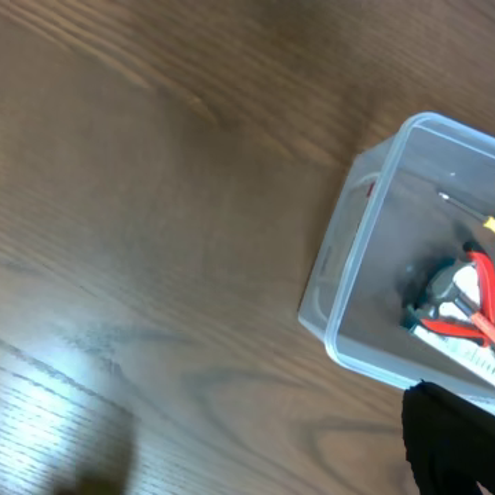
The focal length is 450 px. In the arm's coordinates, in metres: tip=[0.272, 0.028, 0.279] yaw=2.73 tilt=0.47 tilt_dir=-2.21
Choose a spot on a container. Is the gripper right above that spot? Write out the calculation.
Container: at (398, 227)
Going straight down, the gripper lands at: (148, 290)
Offset right in the image: about 0.225 m
Offset up in the image: about 0.057 m
Image right, in the arm's axes = (cos(yaw), sin(yaw)) = (cos(2.73), sin(2.73)) = (-0.916, 0.400)
Image up, in the arm's axes = (-sin(yaw), cos(yaw)) = (-0.400, -0.916)
Move = offset right * image right + offset up * image up = 0.225 * (-0.916, 0.400) + 0.057 * (-0.400, -0.916) = (-0.229, 0.038) m
Goal = tip + move = (0.272, 0.028) + (-0.229, 0.038) = (0.043, 0.066) m
Distance to move = sqrt((-0.229)^2 + 0.038^2) = 0.232 m
Lined up (within 0.02 m)? 0.232 >= 0.02, so no
